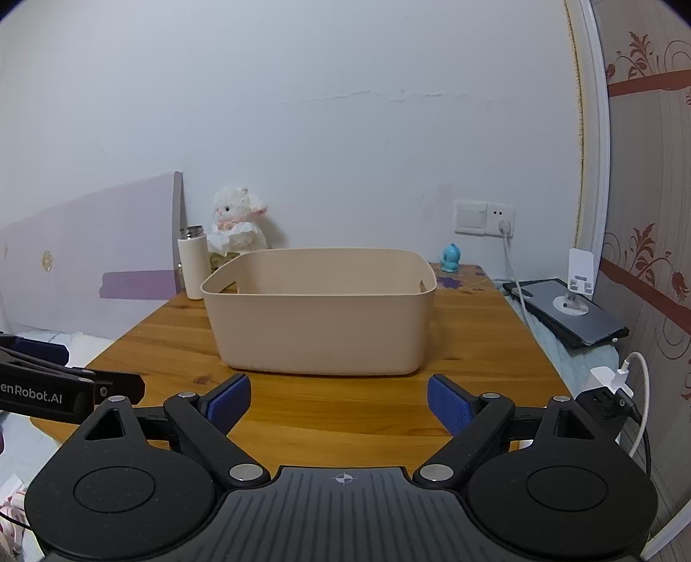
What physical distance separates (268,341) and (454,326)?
31.0 cm

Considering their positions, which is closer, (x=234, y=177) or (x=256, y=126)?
(x=256, y=126)

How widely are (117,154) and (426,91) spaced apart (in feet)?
3.217

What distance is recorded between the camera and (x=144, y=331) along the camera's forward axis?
512 millimetres

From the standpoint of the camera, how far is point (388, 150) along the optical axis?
2.444 feet

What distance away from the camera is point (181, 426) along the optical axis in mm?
70

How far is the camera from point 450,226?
806 mm

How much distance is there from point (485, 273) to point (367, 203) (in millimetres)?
353

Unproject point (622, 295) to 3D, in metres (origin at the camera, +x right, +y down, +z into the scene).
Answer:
(0.721, -0.018, 0.607)

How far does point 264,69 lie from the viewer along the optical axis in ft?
2.219

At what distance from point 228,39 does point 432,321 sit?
3.015ft

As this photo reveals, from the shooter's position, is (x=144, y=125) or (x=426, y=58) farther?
(x=144, y=125)

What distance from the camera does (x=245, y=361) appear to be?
39.1 cm

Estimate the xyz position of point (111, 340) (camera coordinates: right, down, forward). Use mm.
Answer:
(-847, 137, 929)

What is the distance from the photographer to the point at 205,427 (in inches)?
2.82

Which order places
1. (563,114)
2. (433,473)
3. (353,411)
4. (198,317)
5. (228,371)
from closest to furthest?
(433,473), (353,411), (228,371), (198,317), (563,114)

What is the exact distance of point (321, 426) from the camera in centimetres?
32.1

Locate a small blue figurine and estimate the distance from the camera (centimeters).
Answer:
[450,258], 75.5 centimeters
